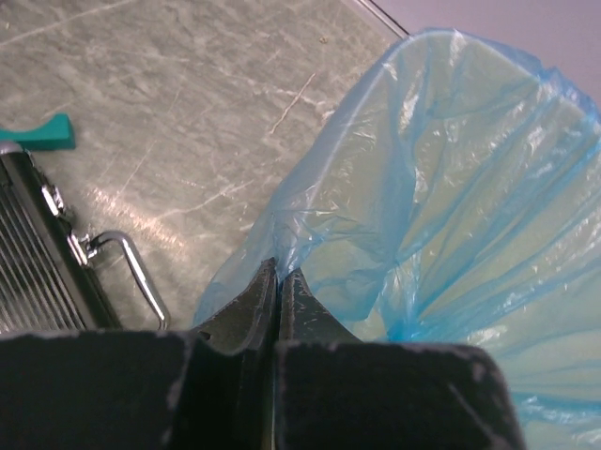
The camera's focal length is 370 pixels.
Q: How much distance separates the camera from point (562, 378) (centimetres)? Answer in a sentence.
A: Point (562, 378) appears at a camera distance of 24.0 centimetres.
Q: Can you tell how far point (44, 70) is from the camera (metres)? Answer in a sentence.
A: Measured from the camera, point (44, 70) is 0.355 metres away.
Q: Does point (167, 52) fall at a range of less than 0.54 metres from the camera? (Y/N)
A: Y
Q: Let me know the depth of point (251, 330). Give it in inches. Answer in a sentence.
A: The estimated depth of point (251, 330) from the camera is 3.2 inches.
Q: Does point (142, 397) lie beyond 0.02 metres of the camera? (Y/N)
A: Y
